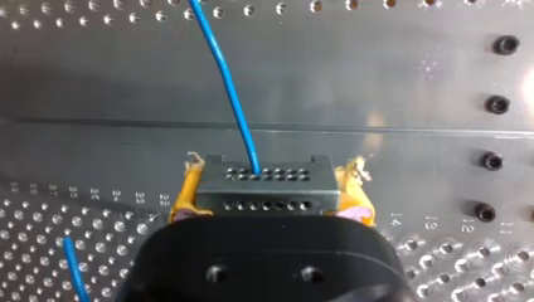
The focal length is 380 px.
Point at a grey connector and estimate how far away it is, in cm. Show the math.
Position in the image: (267, 200)
Edges: (199, 184), (336, 184)
Span in the image = 336 - 199 = 137 px
True span ≈ 4.3 cm
Depth = focal length · true span / span in the image = 380 · 4.3 / 137 = 11.9 cm
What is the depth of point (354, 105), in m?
0.222
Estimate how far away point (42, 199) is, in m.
0.308
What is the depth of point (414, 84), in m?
0.211
